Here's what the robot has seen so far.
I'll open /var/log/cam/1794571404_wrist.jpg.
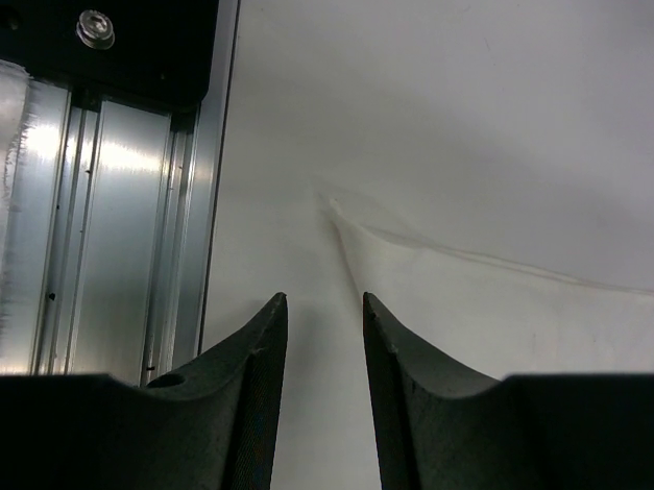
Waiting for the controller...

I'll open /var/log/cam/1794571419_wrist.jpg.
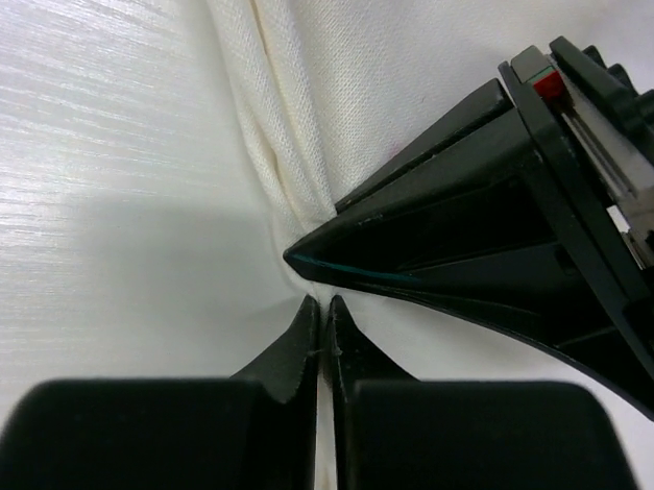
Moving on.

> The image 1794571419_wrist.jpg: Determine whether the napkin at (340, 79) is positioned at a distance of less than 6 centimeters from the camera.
nope
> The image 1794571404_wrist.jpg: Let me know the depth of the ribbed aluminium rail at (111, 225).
13.3 centimeters
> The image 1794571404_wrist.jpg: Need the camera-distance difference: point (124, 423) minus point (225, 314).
-11.9 centimeters
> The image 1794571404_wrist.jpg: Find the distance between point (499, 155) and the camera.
25.4 centimeters
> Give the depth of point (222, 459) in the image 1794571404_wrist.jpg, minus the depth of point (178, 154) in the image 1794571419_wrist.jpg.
-5.8 centimeters
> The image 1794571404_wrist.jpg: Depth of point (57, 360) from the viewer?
12.5 centimeters
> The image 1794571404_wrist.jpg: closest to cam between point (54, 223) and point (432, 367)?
point (432, 367)
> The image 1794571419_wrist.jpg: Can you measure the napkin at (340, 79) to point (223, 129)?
3.9 centimeters
